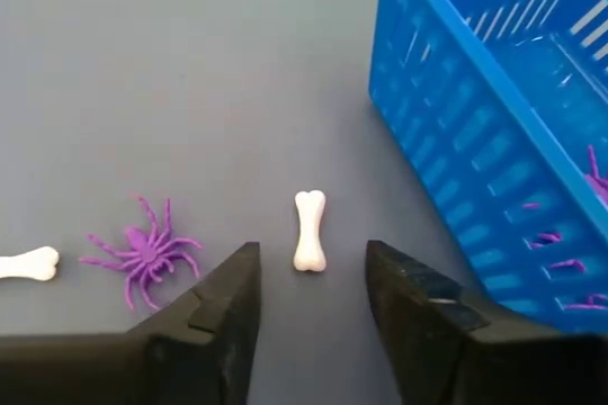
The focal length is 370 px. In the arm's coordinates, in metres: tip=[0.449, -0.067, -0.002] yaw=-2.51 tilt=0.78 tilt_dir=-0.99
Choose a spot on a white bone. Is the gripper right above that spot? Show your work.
White bone: pixel (310, 228)
Where the gripper would land: (315, 263)
Gap right in the image ≈ -0.002 m
Gap up in the image ≈ 0.010 m
Image right, in the arm's axes = (cos(yaw), sin(yaw)) = (cos(-2.51), sin(-2.51)) = (-0.807, -0.590)
Image up, in the arm's axes = (-sin(yaw), cos(yaw)) = (0.590, -0.807)
Move = gap right · image right + gap up · image up = -0.002 · (-0.807, -0.590) + 0.010 · (0.590, -0.807) = (0.008, -0.007) m
Goal = tip + move = (0.449, -0.067) + (0.008, -0.007) = (0.457, -0.074) m
Distance to move = √(0.008² + (-0.007)²) = 0.011 m
Lined up (within 0.02 m)? 0.011 < 0.02, so yes
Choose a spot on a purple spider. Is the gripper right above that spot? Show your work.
Purple spider: pixel (143, 258)
Where the gripper would land: (315, 263)
Gap right in the image ≈ -0.049 m
Gap up in the image ≈ 0.000 m
Image right, in the arm's axes = (cos(yaw), sin(yaw)) = (cos(-2.51), sin(-2.51)) = (-0.807, -0.590)
Image up, in the arm's axes = (-sin(yaw), cos(yaw)) = (0.590, -0.807)
Move = gap right · image right + gap up · image up = -0.049 · (-0.807, -0.590) + 0.000 · (0.590, -0.807) = (0.040, 0.029) m
Goal = tip + move = (0.449, -0.067) + (0.040, 0.029) = (0.489, -0.038) m
Distance to move = √(0.040² + 0.029²) = 0.049 m
Lined up (within 0.02 m)? 0.049 ≥ 0.02, so no
